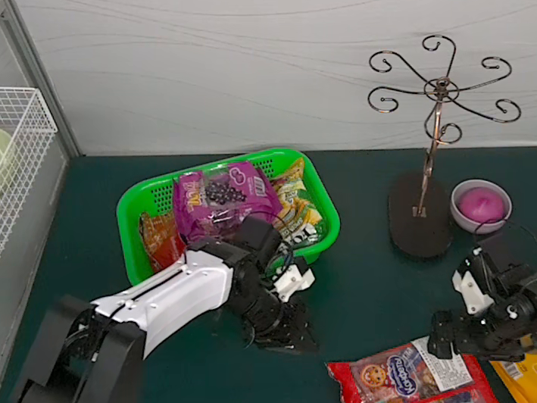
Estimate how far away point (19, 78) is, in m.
1.070
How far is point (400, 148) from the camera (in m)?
1.272
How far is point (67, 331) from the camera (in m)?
0.485
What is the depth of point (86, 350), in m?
0.524
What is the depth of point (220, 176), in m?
1.062
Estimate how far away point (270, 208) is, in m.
1.028
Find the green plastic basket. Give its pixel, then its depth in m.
(160, 198), 1.079 m
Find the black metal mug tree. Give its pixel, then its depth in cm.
(422, 212), 110.9 cm
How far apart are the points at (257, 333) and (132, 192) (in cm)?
42.5
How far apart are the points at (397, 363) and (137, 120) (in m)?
0.731
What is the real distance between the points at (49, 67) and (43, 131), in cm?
36.9
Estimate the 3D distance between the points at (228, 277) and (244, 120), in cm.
58.8
